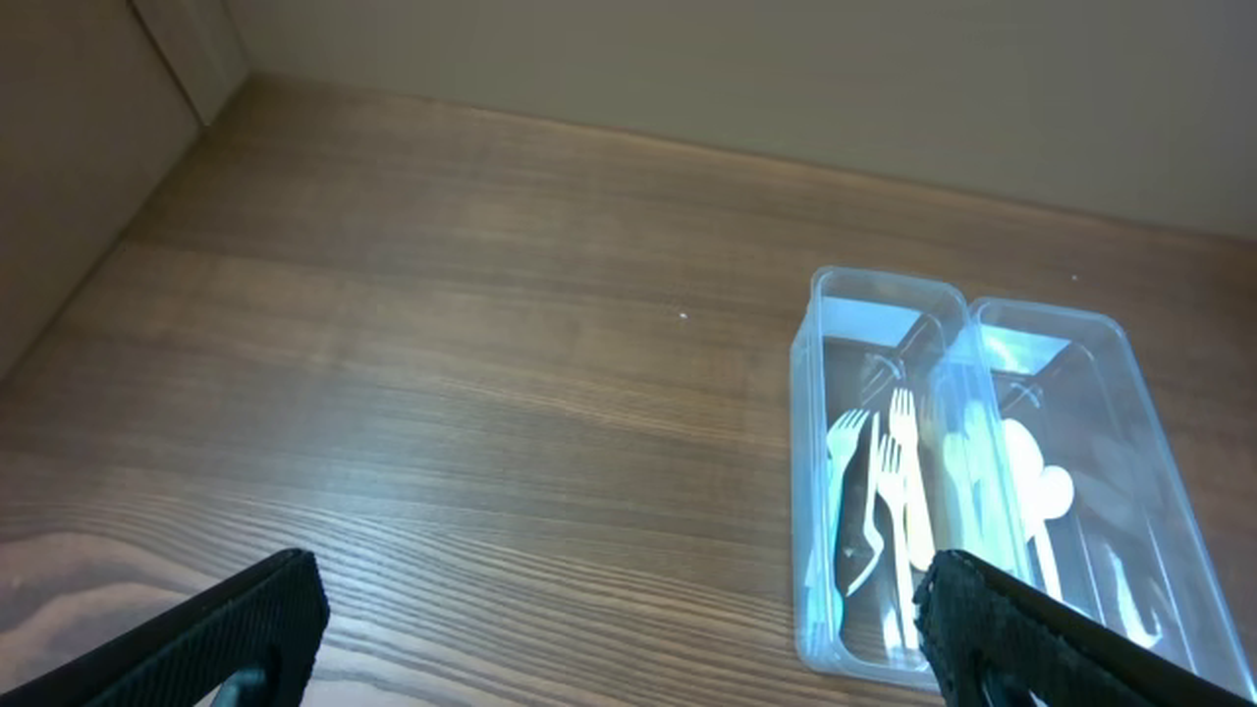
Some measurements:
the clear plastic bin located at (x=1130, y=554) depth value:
50.0 cm
